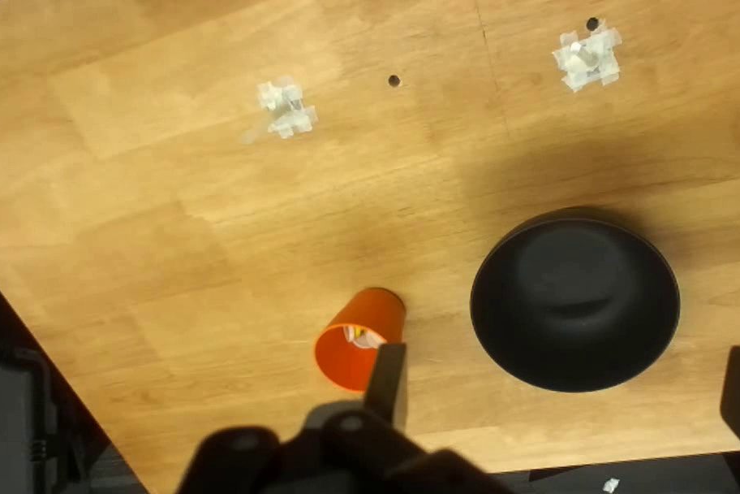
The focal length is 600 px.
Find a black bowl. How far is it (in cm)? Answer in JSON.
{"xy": [574, 305], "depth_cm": 56.0}
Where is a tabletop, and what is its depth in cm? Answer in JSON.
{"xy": [190, 194], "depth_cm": 57.0}
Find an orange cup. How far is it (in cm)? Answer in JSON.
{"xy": [374, 312], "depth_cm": 54.0}
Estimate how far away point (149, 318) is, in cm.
66.0
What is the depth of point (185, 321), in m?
0.653
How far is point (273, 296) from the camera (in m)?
0.616
